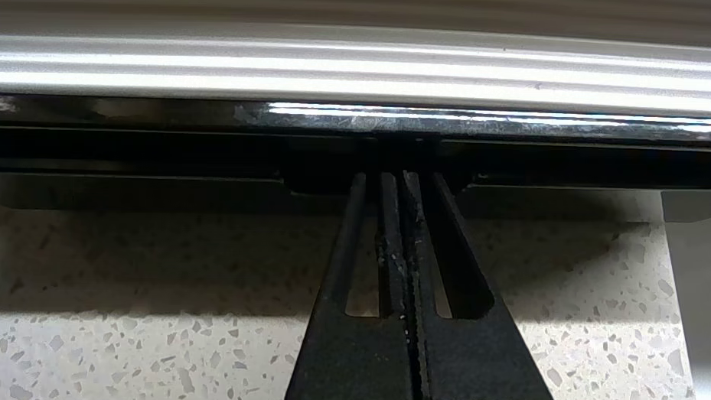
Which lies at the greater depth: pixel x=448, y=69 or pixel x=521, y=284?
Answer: Pixel x=521, y=284
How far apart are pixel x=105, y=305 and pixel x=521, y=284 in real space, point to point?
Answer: About 13.7 centimeters
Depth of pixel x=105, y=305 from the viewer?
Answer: About 16.0 centimeters
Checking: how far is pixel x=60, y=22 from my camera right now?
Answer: About 11.1 centimeters
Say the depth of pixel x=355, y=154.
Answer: About 11.5 centimeters
